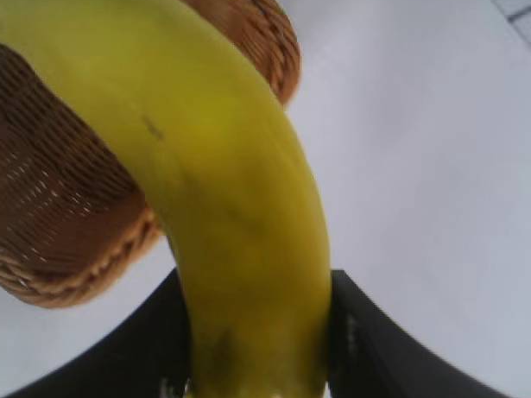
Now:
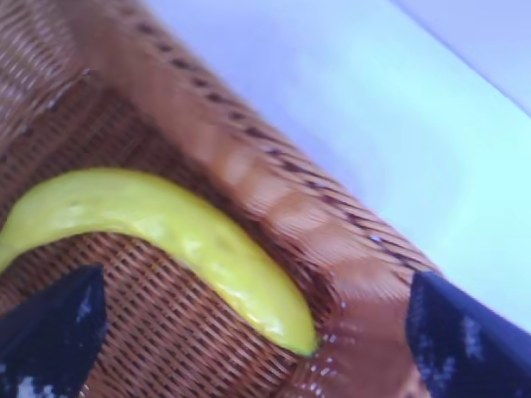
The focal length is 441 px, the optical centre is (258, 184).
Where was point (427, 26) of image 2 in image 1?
out of view
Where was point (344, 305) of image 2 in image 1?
hidden
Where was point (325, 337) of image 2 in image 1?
hidden
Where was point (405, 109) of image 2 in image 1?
out of view
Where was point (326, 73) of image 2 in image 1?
out of view
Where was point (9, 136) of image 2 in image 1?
out of view
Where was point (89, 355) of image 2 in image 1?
on the gripper
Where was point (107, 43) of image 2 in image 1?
out of view
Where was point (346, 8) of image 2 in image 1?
out of view
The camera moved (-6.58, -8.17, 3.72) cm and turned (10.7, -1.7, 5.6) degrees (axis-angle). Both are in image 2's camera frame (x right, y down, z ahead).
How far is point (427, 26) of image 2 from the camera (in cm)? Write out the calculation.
In image 1: out of view, so can't triangulate
Depth ≈ 31.9 cm
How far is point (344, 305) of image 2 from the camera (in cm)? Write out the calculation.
In image 1: hidden, so can't triangulate
Depth ≈ 26.9 cm
